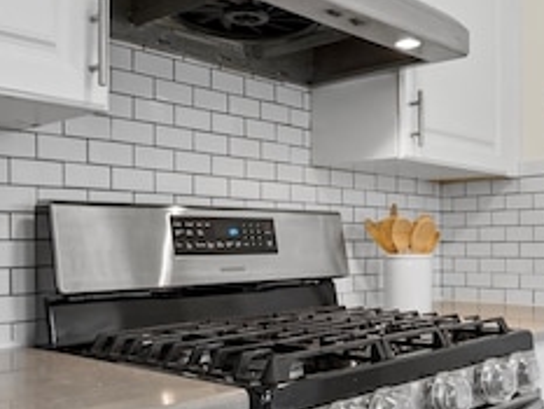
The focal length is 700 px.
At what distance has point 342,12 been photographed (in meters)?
1.47

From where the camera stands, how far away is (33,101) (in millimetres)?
1261

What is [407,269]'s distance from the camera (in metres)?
2.01

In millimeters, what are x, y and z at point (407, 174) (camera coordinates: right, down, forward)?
(456, -100, 2291)

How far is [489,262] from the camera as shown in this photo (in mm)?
2356

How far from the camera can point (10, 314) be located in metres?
1.51

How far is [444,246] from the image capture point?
2.51 m

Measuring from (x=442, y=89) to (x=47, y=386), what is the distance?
52.7 inches

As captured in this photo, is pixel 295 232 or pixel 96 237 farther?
pixel 295 232

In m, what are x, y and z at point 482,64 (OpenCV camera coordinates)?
(0.66, -0.44, 2.13)

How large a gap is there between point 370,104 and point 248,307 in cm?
65

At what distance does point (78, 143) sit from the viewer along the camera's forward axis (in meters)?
1.63

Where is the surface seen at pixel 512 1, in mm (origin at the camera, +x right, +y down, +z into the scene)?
(805, -676, 2272)

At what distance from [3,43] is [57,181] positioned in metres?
0.44

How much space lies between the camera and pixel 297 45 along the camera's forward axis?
1773mm

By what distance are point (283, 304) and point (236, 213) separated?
276 mm

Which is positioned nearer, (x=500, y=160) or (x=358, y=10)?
(x=358, y=10)

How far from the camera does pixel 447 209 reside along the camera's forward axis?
2.50m

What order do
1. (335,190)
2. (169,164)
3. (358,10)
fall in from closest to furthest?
(358,10), (169,164), (335,190)

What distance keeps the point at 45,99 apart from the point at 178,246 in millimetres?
525

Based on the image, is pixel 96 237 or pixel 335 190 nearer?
pixel 96 237

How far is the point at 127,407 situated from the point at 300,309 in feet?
3.30

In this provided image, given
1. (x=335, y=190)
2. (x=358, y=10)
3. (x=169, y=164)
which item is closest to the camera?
(x=358, y=10)
